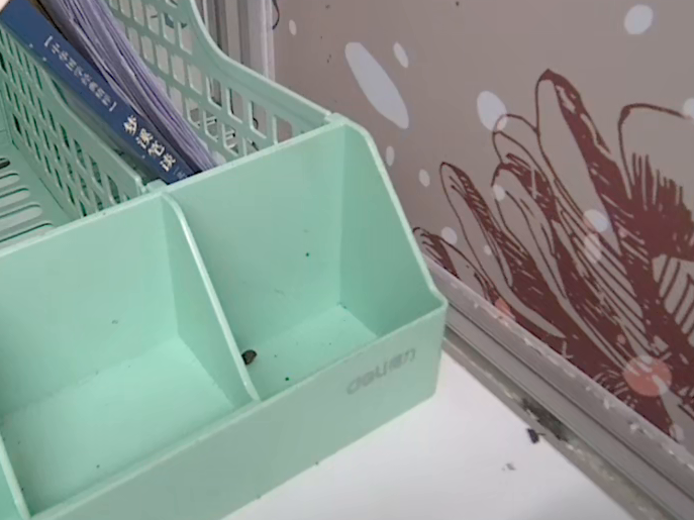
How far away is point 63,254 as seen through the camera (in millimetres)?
220

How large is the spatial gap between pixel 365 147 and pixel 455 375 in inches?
3.81

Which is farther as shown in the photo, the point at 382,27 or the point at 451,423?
the point at 382,27

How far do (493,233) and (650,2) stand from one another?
135 millimetres

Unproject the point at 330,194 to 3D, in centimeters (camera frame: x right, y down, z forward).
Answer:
(-0.9, -2.5, 28.6)

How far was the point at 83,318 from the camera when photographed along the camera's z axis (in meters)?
0.234

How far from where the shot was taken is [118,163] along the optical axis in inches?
10.20

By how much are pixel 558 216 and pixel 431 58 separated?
10.4 cm

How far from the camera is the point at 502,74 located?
0.364 metres

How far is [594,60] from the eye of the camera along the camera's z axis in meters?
0.326

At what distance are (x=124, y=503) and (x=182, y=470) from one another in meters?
0.021

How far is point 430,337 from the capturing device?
0.269m

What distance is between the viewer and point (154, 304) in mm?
252

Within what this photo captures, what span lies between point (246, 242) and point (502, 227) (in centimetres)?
17.5

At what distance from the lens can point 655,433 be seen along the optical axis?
35.2 cm

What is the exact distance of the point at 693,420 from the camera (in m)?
0.342

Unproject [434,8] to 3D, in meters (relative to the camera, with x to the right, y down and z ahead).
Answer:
(0.042, -0.125, 0.383)

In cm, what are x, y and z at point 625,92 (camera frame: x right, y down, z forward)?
(10.9, -6.6, 32.0)

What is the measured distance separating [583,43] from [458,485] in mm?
185

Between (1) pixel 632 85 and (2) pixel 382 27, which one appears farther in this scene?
(2) pixel 382 27
